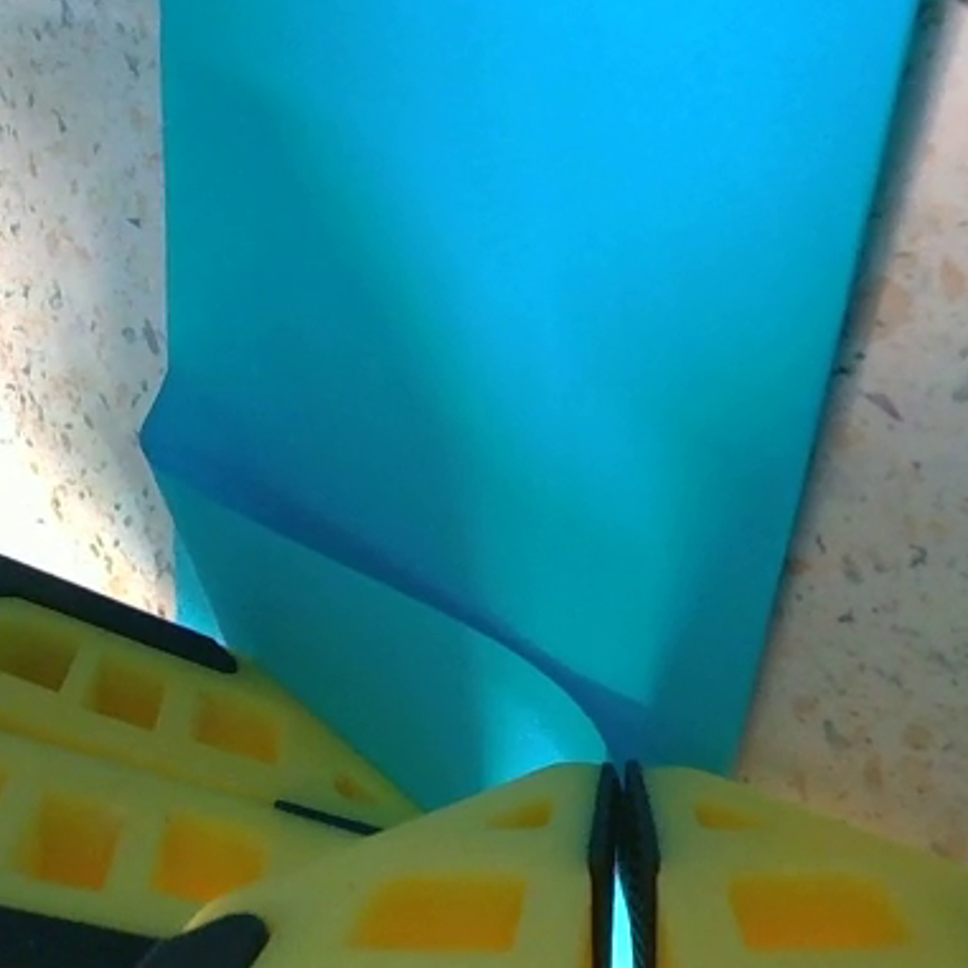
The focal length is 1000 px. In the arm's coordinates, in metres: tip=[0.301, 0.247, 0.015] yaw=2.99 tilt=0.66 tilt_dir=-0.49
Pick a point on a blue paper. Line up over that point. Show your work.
Blue paper: at (527, 95)
Going straight down, the gripper lands at: (658, 779)
Error right in the image ≈ -0.014 m
Error up in the image ≈ 0.065 m
Image right, in the arm's axes = (cos(yaw), sin(yaw)) = (cos(2.99), sin(2.99)) = (-0.989, 0.151)
Image up, in the arm's axes = (-sin(yaw), cos(yaw)) = (-0.151, -0.989)
Move = error right · image right + error up · image up = -0.014 · (-0.989, 0.151) + 0.065 · (-0.151, -0.989) = (0.004, -0.066) m
New position = tip + move = (0.301, 0.247) + (0.004, -0.066) = (0.305, 0.181) m
Length of the move = √(0.004² + (-0.066)²) = 0.066 m
Lined up already (within 0.02 m)? 0.066 ≥ 0.02, so no
